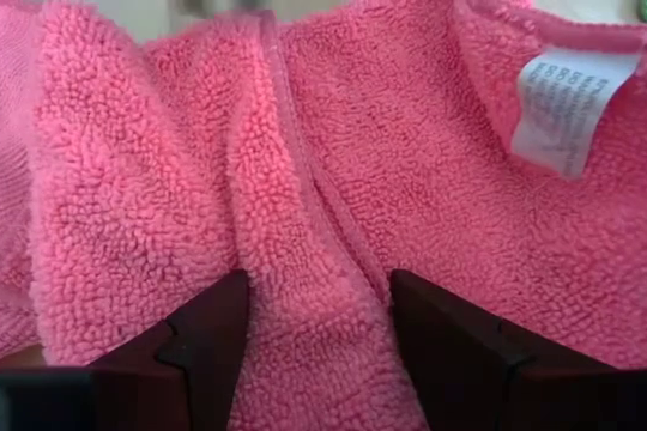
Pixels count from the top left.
[request] Looking at this frame, should the TCP go left to align with the small white tag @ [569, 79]?
[reply] no
[request] how far left right up down to get on the pink towel @ [286, 150]
(Unit: millimeters) Roughly is fine. Positive means right and up.
[reply] -11, +35
[request] Approach-axis distance from fingertips to the small white tag, please. (Unit: millimeters) Roughly is fine.
[reply] 5
[request] how much up/down does the arm need to go, in the gripper frame, to face the small white tag straight on
(Unit: millimeters) Roughly is fine. Count up as positive.
[reply] +54
